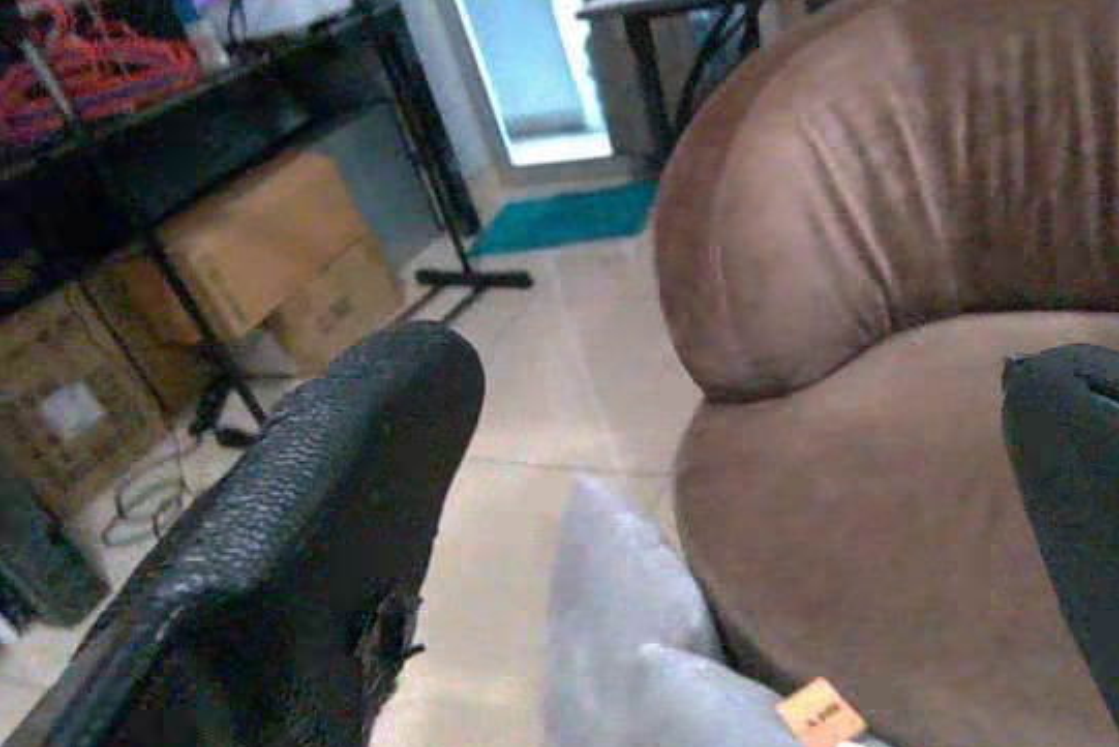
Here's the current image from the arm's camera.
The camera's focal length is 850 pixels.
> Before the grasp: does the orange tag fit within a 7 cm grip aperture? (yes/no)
yes
